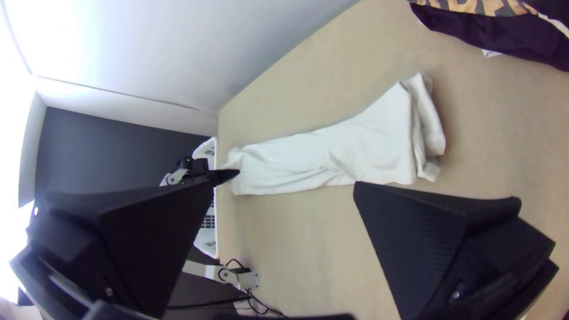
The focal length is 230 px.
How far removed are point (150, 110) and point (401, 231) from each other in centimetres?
158.1

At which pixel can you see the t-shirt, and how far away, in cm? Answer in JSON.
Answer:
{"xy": [364, 147], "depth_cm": 39.7}

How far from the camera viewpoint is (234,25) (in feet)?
2.071

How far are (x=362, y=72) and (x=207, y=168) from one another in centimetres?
55.4

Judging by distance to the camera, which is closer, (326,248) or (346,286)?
(346,286)

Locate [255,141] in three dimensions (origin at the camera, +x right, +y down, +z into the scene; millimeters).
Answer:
(-92, -58, 714)

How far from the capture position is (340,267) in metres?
0.416

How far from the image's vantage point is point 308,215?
19.85 inches

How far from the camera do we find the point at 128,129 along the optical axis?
1.494 metres

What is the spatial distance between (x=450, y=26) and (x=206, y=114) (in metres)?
1.417

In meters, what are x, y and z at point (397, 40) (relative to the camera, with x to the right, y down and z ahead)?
(0.214, -0.217, 0.338)

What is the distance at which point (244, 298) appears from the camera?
0.710 m

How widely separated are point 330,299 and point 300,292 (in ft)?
0.330

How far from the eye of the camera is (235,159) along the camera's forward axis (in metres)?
0.763

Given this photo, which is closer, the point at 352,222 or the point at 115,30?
the point at 352,222

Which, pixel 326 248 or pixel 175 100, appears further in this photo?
pixel 175 100

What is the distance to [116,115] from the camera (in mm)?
1330

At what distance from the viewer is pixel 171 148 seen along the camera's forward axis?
173.7 centimetres
